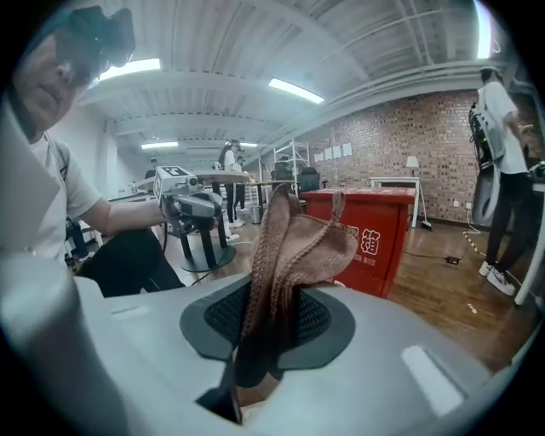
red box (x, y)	<366, 232>
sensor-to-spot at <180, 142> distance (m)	4.1
